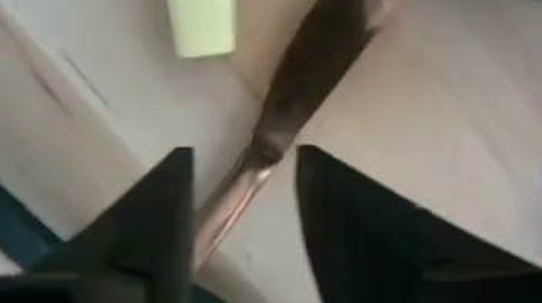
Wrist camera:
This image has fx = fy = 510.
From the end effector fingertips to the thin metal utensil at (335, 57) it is 5 cm.
